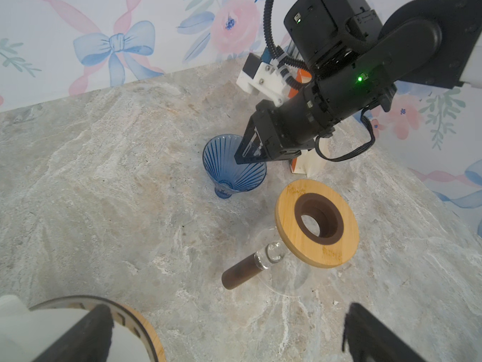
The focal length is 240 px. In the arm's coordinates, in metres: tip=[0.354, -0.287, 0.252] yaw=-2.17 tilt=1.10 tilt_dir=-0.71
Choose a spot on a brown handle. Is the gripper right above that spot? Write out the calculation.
Brown handle: at (238, 274)
Where the gripper would land: (185, 348)
Offset right in the picture ≈ 0.051 m
Offset up in the picture ≈ 0.065 m
Picture right, in the arm's axes = (cos(yaw), sin(yaw)) = (cos(-2.17), sin(-2.17)) = (-0.564, -0.826)
Picture up, in the arm's axes = (-sin(yaw), cos(yaw)) = (0.826, -0.564)
Move = offset right · picture right + offset up · picture up = 0.051 · (-0.564, -0.826) + 0.065 · (0.826, -0.564) = (0.025, -0.079) m
Goal = tip + move = (0.354, -0.287) + (0.025, -0.079) = (0.379, -0.366) m
Distance to move = √(0.025² + (-0.079)²) = 0.083 m
Lined up (within 0.02 m)? 0.083 ≥ 0.02, so no
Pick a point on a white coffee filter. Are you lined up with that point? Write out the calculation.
White coffee filter: at (2, 345)
Where the gripper would land: (185, 348)
Offset right in the picture ≈ -0.101 m
Offset up in the picture ≈ -0.006 m
Picture right, in the arm's axes = (cos(yaw), sin(yaw)) = (cos(-2.17), sin(-2.17)) = (-0.564, -0.826)
Picture up, in the arm's axes = (-sin(yaw), cos(yaw)) = (0.826, -0.564)
Move = offset right · picture right + offset up · picture up = -0.101 · (-0.564, -0.826) + (-0.006) · (0.826, -0.564) = (0.052, 0.087) m
Goal = tip + move = (0.354, -0.287) + (0.052, 0.087) = (0.406, -0.200) m
Distance to move = √(0.052² + 0.087²) = 0.101 m
Lined up (within 0.02 m)? 0.101 ≥ 0.02, so no
